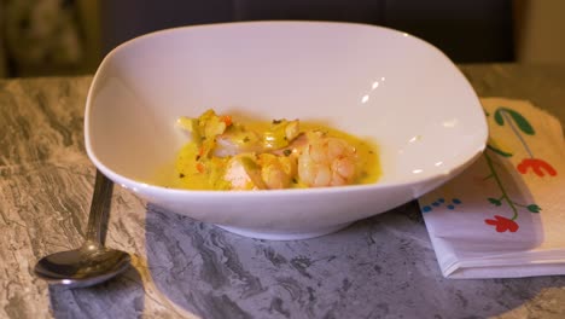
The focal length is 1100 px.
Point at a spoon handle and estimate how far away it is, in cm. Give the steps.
Position in the image: (99, 209)
Edge pixels: (93, 243), (104, 175)
Span in the image = √((104 - 93)² + (243 - 175)²) = 69 px
Actual span ≈ 4.0 cm
Depth = focal length · actual span / span in the image = 1100 · 4.0 / 69 = 63.8 cm
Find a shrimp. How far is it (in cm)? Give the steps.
Position in the image: (327, 162)
Edge pixels: (298, 160), (356, 163)
Span in the image = √((356 - 298)² + (163 - 160)²) = 58 px
Actual span ≈ 3.3 cm
Depth = focal length · actual span / span in the image = 1100 · 3.3 / 58 = 62.6 cm
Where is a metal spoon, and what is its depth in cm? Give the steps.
Position in the image: (89, 251)
Edge pixels: (69, 286), (112, 183)
Span in the image = √((112 - 69)² + (286 - 183)²) = 112 px
Actual span ≈ 6.0 cm
Depth = focal length · actual span / span in the image = 1100 · 6.0 / 112 = 58.9 cm
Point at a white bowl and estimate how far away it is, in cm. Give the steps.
Position in the image: (284, 87)
Edge pixels: (88, 109), (483, 120)
Span in the image = √((483 - 88)² + (120 - 109)²) = 395 px
Actual span ≈ 24.9 cm
Depth = focal length · actual span / span in the image = 1100 · 24.9 / 395 = 69.3 cm
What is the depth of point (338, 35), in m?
0.723
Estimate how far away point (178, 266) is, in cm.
59.6
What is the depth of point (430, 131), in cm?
65.1
